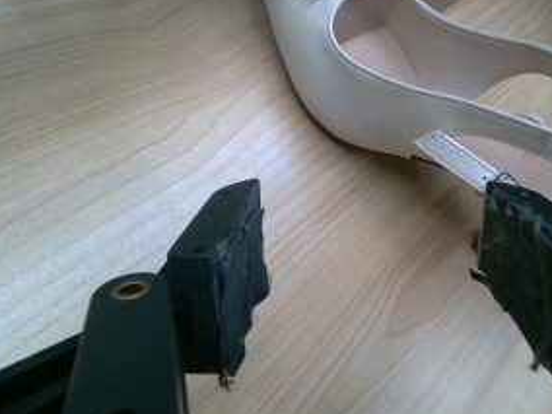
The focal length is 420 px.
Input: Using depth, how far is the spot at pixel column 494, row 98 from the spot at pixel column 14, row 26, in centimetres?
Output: Approximately 25.8 cm.
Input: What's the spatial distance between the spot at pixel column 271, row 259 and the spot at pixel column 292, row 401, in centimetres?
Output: It comes to 5.6 cm.
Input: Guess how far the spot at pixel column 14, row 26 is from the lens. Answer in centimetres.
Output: Looks like 18.5 cm.
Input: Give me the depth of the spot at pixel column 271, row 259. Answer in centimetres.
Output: The camera is 17.9 cm from the spot at pixel column 271, row 259.
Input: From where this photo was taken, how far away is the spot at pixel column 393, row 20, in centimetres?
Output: 22.0 cm, roughly.
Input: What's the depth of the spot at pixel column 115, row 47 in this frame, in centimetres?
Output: 19.4 cm, roughly.
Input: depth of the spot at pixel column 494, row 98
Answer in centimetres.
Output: I'd estimate 25.9 cm.
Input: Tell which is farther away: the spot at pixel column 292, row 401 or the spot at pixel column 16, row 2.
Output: The spot at pixel column 16, row 2 is further.
